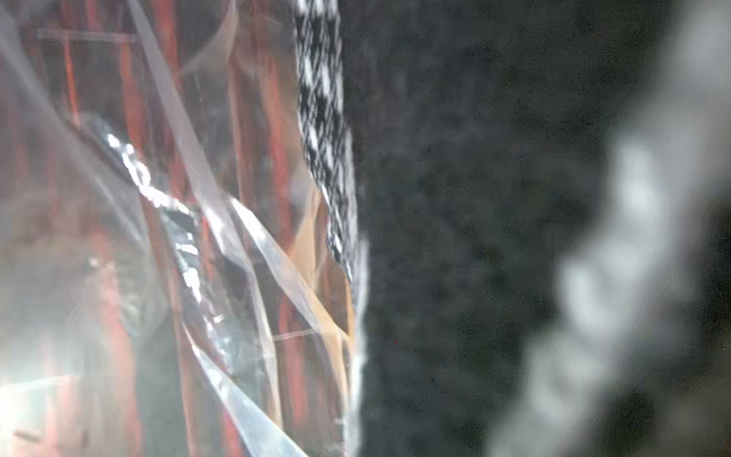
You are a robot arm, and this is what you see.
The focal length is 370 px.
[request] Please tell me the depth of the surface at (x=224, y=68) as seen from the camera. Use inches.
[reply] ~23.6 inches
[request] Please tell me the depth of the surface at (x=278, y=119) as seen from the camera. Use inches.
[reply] ~24.8 inches
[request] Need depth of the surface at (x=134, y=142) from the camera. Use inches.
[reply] ~23.5 inches
